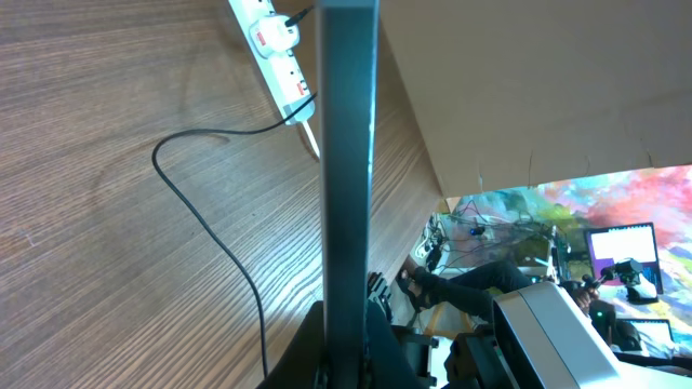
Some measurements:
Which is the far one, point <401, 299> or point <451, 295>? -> Point <401, 299>.
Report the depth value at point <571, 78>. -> Approx. 67.4 cm.
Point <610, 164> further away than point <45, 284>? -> Yes.
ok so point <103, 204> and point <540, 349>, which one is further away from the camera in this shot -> Point <103, 204>.
